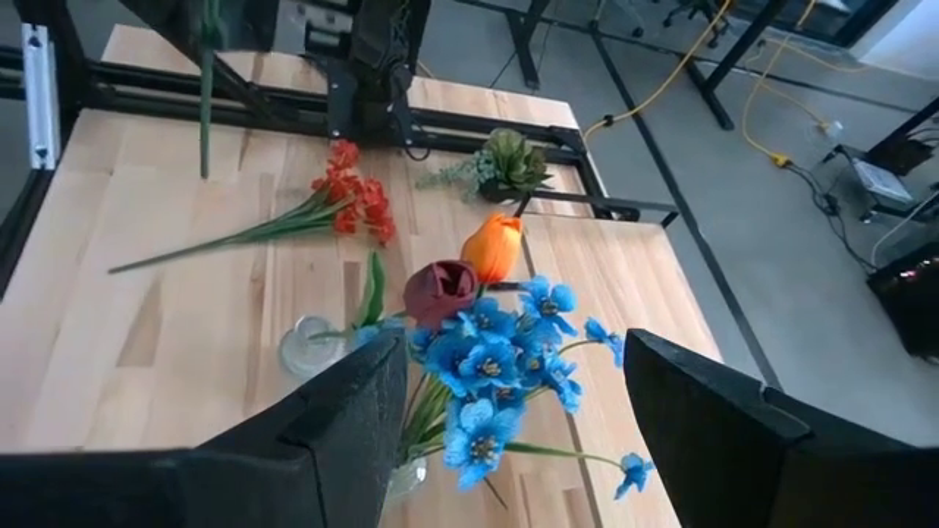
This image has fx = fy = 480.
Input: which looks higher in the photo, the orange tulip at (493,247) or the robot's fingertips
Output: In the photo, the orange tulip at (493,247) appears higher than the robot's fingertips.
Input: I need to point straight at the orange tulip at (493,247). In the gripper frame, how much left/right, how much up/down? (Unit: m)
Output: Move 0.003 m left and 0.034 m down.
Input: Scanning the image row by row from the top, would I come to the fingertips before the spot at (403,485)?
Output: Yes.
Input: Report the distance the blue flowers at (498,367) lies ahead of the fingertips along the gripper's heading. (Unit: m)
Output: Approximately 0.097 m.
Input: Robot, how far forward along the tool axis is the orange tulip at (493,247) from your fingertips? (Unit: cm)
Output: 16.8 cm ahead.
